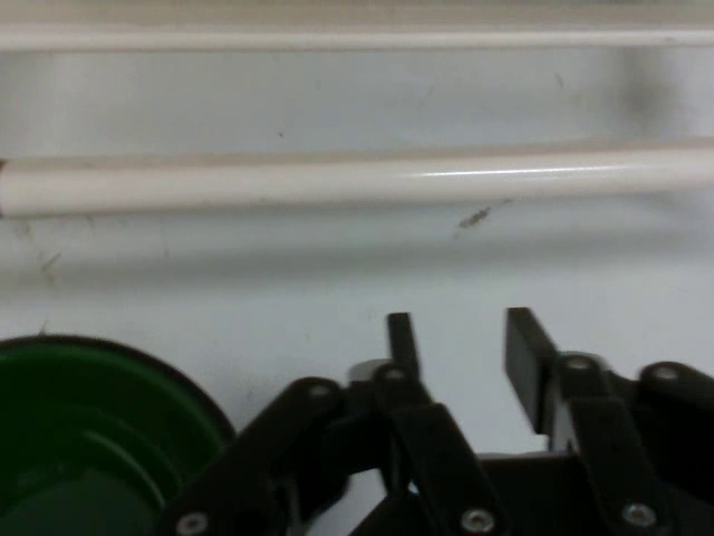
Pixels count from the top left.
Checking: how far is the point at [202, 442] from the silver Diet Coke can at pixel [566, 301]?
not found
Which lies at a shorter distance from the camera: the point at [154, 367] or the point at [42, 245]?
the point at [154, 367]
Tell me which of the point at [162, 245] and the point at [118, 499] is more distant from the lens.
the point at [162, 245]
